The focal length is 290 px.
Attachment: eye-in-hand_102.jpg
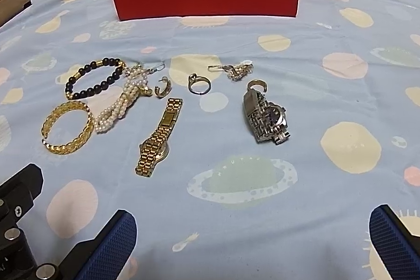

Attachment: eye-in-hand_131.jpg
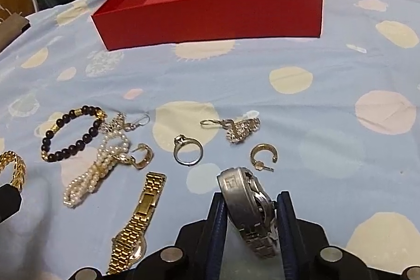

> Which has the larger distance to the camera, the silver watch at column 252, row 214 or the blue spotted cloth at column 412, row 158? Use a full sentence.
From the camera's viewpoint, the farther of the silver watch at column 252, row 214 and the blue spotted cloth at column 412, row 158 is the blue spotted cloth.
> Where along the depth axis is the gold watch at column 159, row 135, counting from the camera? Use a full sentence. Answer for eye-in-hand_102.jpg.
The distance from the camera to the gold watch at column 159, row 135 is 21.6 cm.
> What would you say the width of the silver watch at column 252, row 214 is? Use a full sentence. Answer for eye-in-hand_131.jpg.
From the image, the width of the silver watch at column 252, row 214 is estimated at 1.8 cm.
